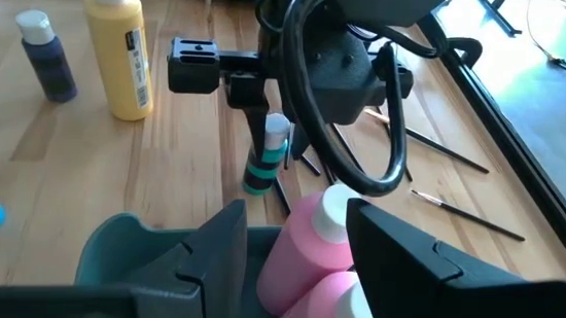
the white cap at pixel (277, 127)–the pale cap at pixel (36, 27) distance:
25.4 cm
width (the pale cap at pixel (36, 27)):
2.7 cm
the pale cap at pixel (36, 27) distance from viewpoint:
31.9 cm
